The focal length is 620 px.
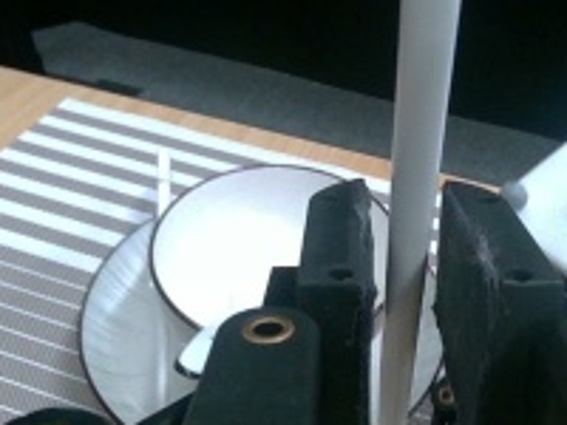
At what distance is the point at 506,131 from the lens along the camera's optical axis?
1378 millimetres

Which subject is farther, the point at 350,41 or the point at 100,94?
the point at 350,41

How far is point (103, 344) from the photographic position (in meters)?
0.302

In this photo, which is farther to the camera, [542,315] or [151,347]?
[151,347]

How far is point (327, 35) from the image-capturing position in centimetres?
137.8

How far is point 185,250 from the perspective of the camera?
297mm

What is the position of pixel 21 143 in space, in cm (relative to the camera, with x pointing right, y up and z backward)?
(-18.4, 4.9, -45.7)

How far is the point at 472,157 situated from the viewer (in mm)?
1300

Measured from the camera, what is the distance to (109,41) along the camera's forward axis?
160.9 centimetres

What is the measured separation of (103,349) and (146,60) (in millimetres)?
1343

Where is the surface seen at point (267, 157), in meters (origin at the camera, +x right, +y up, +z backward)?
(-0.010, 0.040, -0.451)

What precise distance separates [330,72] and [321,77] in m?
0.027

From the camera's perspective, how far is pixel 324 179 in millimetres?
321

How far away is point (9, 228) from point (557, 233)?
346 millimetres

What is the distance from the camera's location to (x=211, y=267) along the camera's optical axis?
30.8 cm

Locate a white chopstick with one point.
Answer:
(423, 117)

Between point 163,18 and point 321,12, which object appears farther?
point 163,18

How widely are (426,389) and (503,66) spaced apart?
3.699 feet
